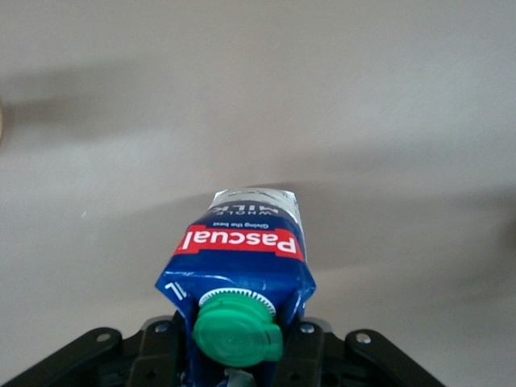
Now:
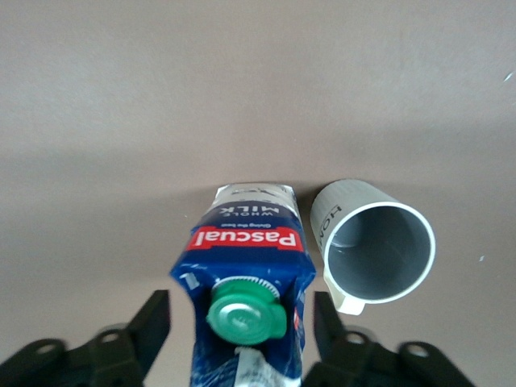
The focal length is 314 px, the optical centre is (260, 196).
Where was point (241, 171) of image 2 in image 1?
[465, 214]
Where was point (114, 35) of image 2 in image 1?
[366, 111]
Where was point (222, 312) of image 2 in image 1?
moved
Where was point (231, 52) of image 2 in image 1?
[460, 119]
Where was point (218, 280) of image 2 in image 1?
moved
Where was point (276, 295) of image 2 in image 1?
moved
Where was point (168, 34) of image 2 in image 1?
[410, 108]
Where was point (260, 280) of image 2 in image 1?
moved
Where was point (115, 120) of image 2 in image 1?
[362, 180]
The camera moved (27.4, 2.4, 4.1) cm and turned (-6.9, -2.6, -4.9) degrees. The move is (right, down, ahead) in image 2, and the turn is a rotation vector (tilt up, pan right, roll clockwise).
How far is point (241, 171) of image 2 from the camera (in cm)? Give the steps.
Match in image 1: (465, 214)
Lens distortion: small
Without the rotation = (465, 214) rotated by (6.9, 2.6, 4.9) degrees = (485, 195)
Parallax in x = 485 − 241 = 244 px
Pixels from centre = 485 − 260 = 225 px
Depth = (focal length × move right − pixels from centre × move ahead) ÷ parallax = (314 × 27.4 − 225 × 4.1) ÷ 244 = (8603.6 − 922.5) ÷ 244 = 7681.1 ÷ 244 = 31.5 cm
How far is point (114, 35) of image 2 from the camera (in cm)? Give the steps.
Match in image 1: (366, 111)
Lens distortion: small
Without the rotation = (366, 111) rotated by (6.9, 2.6, 4.9) degrees = (396, 78)
Parallax in x = 396 − 114 = 282 px
Pixels from centre = 396 − 260 = 136 px
Depth = (focal length × move right − pixels from centre × move ahead) ÷ parallax = (314 × 27.4 − 136 × 4.1) ÷ 282 = (8603.6 − 557.6) ÷ 282 = 8046 ÷ 282 = 28.5 cm
